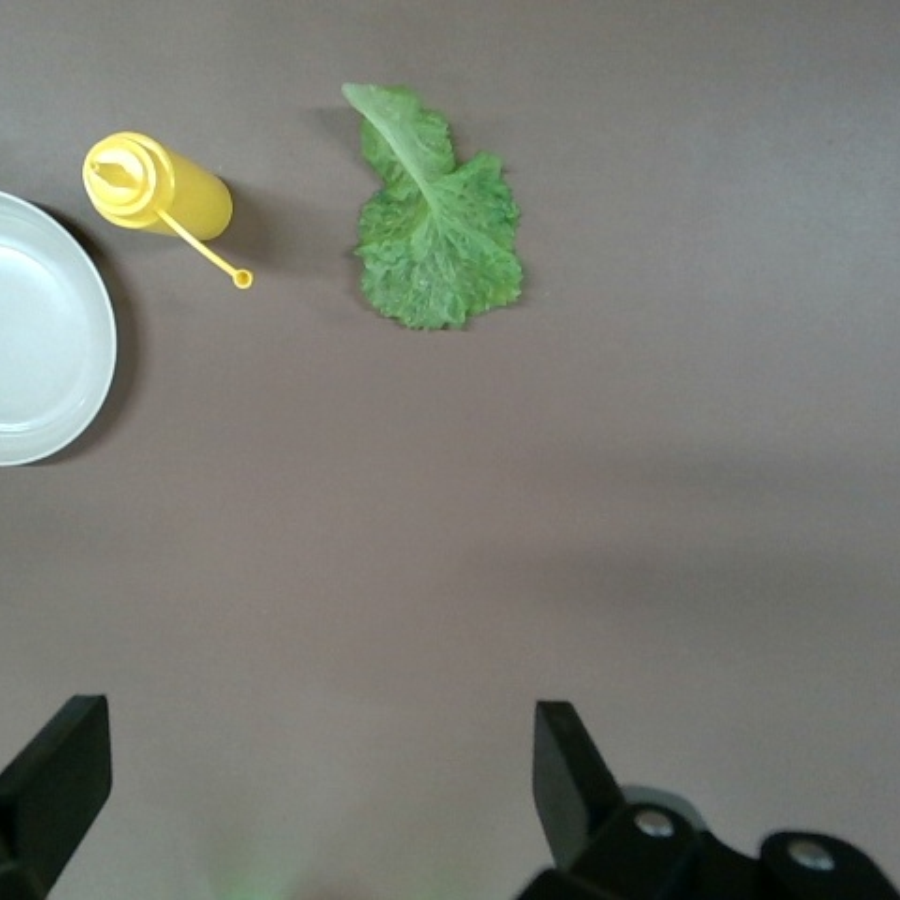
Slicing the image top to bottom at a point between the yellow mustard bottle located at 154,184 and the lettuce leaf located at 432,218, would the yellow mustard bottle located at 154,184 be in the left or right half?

left

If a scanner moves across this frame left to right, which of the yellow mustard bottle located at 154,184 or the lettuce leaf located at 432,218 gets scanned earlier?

the yellow mustard bottle

